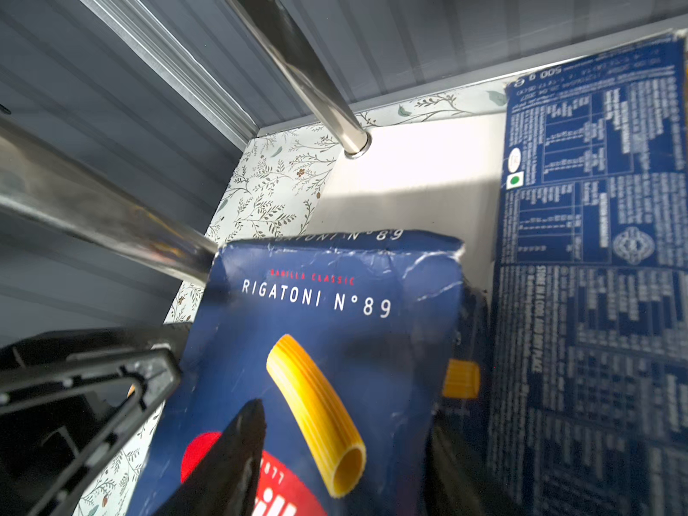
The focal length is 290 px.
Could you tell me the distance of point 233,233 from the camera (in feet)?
1.534

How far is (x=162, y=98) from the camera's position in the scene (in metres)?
0.496

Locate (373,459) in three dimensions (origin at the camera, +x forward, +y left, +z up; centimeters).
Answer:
(8.8, -0.9, -5.7)

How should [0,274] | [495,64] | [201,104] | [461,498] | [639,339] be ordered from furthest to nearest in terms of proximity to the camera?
[201,104]
[0,274]
[495,64]
[639,339]
[461,498]

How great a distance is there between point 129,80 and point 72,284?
309mm

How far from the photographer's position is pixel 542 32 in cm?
29.1

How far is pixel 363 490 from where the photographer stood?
0.286 feet

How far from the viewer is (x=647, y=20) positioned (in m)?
0.258

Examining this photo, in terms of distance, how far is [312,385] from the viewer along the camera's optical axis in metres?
0.104

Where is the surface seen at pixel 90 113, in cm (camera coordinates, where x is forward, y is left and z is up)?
(42.4, 37.7, 20.0)

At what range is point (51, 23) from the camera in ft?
1.257

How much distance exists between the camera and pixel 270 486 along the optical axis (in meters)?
0.103

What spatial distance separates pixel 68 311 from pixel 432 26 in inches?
23.86

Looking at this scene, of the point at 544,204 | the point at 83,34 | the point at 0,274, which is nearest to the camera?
the point at 544,204

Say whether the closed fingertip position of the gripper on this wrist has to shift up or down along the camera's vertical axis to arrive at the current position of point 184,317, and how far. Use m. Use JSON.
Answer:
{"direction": "down", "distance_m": 0.035}

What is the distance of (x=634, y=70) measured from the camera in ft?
0.444

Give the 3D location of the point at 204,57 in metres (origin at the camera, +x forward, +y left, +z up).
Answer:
(0.482, 0.236, 0.316)

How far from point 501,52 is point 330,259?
343 millimetres

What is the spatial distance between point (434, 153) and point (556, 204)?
0.113 meters

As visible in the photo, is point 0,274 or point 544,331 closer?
point 544,331

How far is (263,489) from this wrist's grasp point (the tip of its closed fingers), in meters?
0.041

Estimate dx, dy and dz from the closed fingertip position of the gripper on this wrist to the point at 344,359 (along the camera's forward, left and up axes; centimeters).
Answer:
(0.6, 0.0, 1.6)

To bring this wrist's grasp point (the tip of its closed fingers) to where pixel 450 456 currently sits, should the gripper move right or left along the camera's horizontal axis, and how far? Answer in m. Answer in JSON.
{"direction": "right", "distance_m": 0.026}

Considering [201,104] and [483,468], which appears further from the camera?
[201,104]

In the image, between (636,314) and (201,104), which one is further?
(201,104)

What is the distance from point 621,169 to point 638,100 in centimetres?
3.4

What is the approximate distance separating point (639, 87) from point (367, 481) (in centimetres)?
19.1
